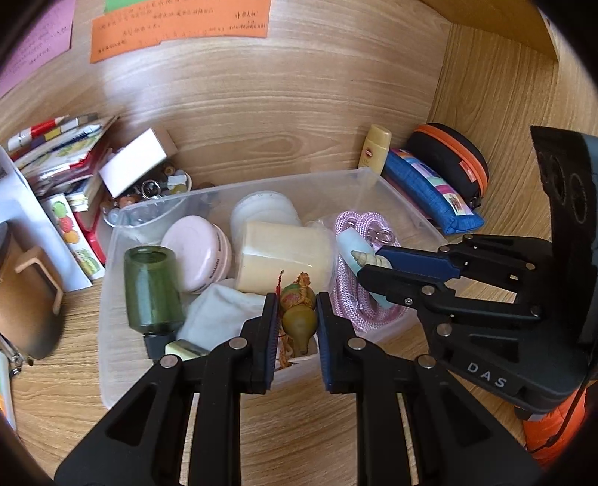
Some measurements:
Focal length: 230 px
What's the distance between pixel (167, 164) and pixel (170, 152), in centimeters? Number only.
3.1

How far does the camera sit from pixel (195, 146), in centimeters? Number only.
24.9

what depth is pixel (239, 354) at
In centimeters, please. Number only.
7.3

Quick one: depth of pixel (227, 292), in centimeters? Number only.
14.9

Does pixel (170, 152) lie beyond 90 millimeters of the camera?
Yes.

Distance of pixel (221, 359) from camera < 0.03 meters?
No.

